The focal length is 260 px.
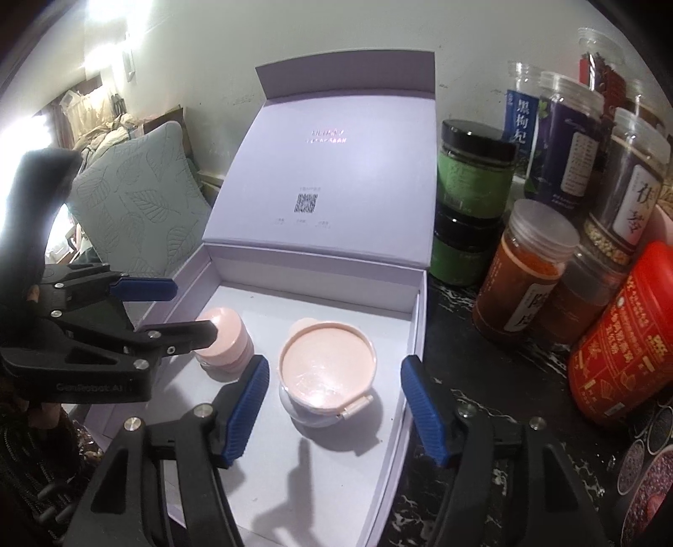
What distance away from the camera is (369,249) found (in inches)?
8.03

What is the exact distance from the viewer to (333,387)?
0.448ft

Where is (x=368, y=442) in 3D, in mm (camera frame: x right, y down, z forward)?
(25, 108, 162)

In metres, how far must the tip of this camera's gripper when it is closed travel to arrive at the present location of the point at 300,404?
0.03

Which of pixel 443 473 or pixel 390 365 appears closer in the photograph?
pixel 443 473

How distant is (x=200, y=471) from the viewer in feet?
0.15

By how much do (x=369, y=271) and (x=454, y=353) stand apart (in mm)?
105

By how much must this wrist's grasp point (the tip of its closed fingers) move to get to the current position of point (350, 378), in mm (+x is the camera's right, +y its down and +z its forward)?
(8, 13, 11)

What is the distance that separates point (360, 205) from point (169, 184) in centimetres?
74.6

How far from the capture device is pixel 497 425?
6.6cm

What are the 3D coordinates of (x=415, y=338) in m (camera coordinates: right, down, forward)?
(0.057, 0.034, 0.175)

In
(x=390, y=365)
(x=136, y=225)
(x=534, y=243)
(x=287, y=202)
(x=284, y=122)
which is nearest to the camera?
(x=534, y=243)

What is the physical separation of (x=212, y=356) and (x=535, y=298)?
0.26 m

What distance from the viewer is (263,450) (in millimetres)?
162

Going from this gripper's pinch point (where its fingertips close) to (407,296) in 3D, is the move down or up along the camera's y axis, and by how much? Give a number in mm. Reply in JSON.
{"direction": "up", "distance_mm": 32}

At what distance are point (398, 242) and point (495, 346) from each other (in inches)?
5.30

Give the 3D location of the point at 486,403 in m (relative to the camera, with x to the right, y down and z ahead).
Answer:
(0.125, 0.092, 0.172)

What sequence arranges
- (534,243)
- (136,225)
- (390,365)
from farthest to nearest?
1. (136,225)
2. (390,365)
3. (534,243)

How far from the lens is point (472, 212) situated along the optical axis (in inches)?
7.64

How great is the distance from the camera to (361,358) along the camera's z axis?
0.15 metres

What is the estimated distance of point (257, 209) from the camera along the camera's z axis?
0.778 feet

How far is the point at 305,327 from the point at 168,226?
0.74 metres

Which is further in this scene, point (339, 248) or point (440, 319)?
point (440, 319)

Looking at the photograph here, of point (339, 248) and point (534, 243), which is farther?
point (339, 248)

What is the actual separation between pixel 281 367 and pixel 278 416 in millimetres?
65

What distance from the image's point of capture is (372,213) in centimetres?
20.8

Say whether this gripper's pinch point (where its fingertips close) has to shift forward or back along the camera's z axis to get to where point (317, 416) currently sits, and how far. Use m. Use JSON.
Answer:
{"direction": "forward", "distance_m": 0.019}
